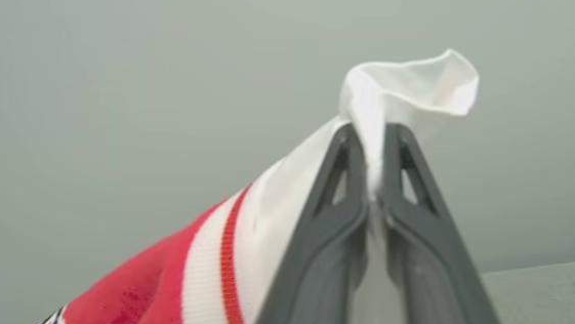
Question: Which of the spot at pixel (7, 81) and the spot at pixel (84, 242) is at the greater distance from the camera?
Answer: the spot at pixel (84, 242)

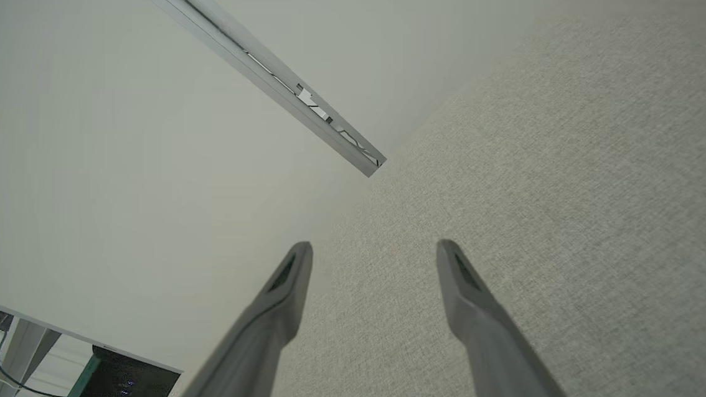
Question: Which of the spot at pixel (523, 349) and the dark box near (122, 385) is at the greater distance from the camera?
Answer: the dark box near (122, 385)

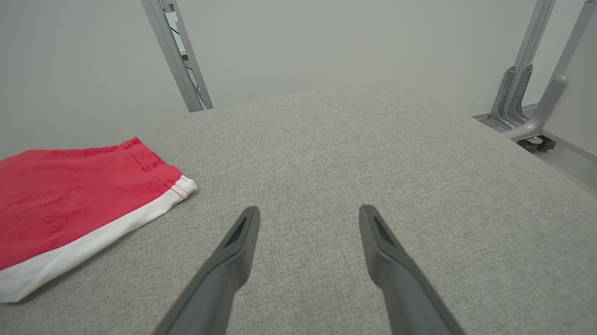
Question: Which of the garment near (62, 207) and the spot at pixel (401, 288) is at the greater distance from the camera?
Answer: the garment near (62, 207)

